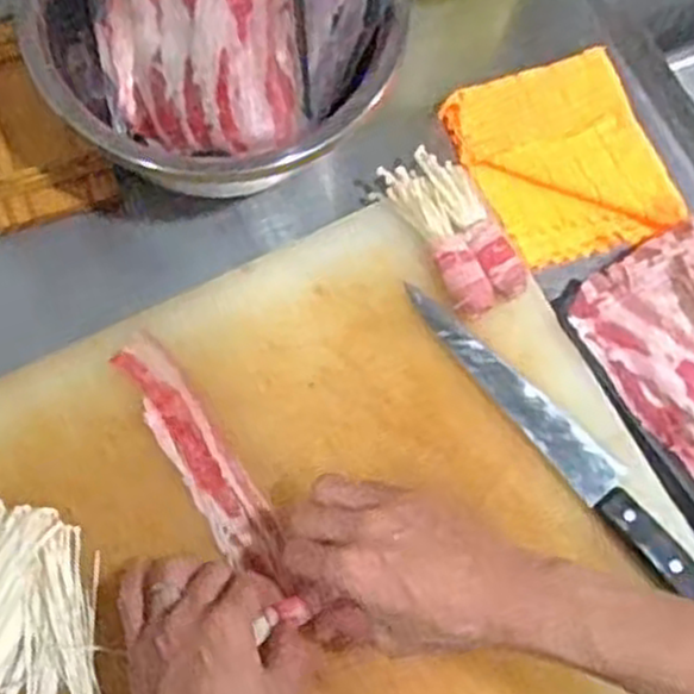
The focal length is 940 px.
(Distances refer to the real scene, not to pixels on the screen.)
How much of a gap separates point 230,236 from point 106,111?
129mm

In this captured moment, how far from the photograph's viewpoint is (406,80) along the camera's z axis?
34.95 inches

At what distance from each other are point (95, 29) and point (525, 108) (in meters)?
0.319

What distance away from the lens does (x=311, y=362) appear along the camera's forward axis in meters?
0.641

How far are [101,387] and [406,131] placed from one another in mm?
420

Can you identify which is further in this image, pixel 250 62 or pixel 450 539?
pixel 250 62

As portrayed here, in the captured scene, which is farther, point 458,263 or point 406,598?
point 458,263

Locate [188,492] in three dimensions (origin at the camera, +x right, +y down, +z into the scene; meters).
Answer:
(-0.104, 0.096, 0.605)

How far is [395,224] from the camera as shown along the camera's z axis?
0.669m

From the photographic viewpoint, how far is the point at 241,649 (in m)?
0.495

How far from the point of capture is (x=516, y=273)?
0.660 m

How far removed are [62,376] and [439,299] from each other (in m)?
0.263

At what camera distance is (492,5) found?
0.844 m

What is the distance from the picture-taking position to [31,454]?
0.599 meters

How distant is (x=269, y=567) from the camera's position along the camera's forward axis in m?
0.593

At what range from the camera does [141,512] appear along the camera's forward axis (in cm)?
59.6

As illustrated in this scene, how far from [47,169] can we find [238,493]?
27.3 cm

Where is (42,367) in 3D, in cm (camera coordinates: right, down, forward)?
(-20.7, 1.4, 62.2)

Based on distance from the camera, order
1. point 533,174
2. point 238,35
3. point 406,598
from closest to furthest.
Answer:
point 406,598 < point 238,35 < point 533,174

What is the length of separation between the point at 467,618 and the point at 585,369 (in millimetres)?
235

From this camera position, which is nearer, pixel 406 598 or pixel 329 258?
pixel 406 598

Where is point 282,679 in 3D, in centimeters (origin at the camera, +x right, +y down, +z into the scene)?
(-3.7, 19.3, 53.4)

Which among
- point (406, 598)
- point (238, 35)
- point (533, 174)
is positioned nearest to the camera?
point (406, 598)
